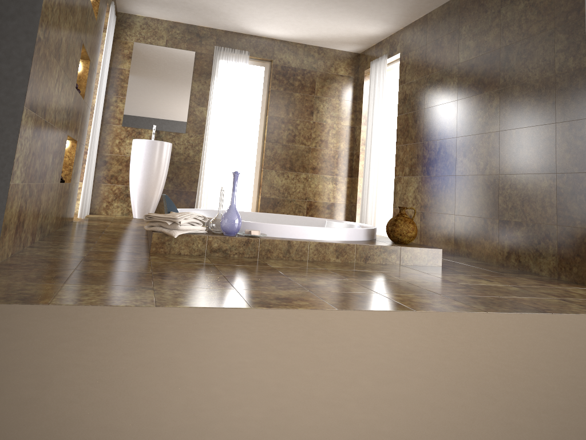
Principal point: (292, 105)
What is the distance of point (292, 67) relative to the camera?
6.82 metres

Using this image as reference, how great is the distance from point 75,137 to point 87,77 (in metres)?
0.57

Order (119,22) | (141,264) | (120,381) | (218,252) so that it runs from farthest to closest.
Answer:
(119,22), (218,252), (141,264), (120,381)

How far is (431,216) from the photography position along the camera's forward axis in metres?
4.87

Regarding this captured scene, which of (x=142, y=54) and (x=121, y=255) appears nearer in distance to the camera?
(x=121, y=255)

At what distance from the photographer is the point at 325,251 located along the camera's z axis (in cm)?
326

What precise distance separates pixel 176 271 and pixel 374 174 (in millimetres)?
4022

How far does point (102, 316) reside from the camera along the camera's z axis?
1.51 meters

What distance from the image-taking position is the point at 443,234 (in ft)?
15.2

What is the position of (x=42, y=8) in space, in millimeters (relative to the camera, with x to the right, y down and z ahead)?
(-1218, -473, 2406)

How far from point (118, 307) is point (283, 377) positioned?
0.74m

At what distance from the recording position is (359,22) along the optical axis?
591 centimetres

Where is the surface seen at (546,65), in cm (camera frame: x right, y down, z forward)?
(189, -30, 370)

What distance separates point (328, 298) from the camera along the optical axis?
6.74 feet

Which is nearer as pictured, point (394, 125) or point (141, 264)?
point (141, 264)

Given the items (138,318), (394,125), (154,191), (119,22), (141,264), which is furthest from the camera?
(394,125)

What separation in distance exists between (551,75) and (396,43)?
102 inches

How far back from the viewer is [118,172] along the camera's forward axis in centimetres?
597

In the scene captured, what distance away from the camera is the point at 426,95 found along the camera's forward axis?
17.2 feet

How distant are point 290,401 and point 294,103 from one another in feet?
19.0

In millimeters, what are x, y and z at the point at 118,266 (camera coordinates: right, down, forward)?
(-848, 778, 2400)

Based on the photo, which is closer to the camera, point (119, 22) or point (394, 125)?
point (119, 22)

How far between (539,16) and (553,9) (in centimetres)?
13
